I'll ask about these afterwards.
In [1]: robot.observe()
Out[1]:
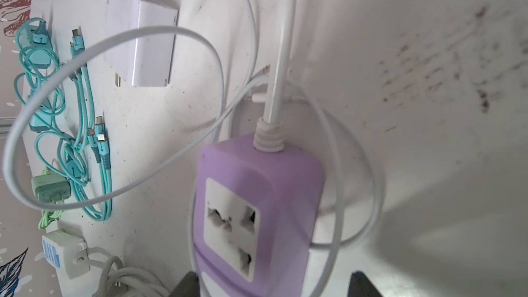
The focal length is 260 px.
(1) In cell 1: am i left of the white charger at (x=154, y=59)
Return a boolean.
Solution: False
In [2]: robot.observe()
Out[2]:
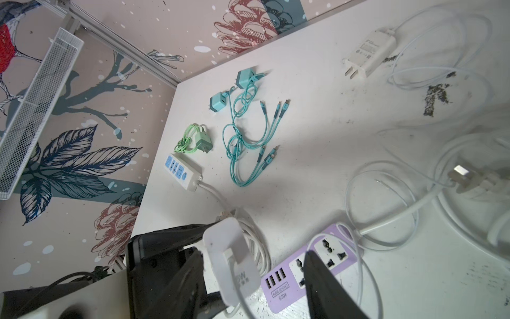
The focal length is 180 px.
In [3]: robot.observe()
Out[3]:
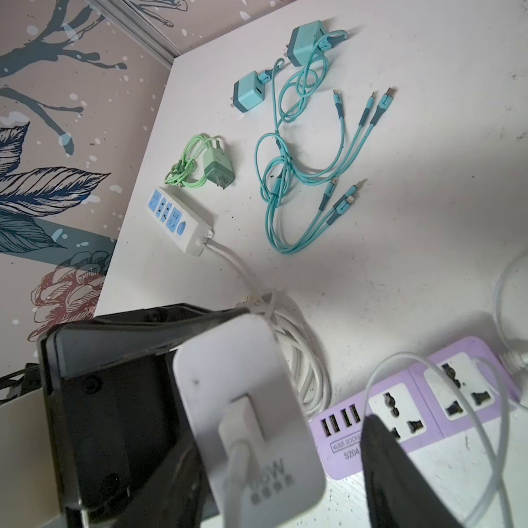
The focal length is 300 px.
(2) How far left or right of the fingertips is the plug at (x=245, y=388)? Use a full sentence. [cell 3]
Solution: The left-right offset of the plug at (x=245, y=388) with respect to the end effector is 1.0cm to the left.
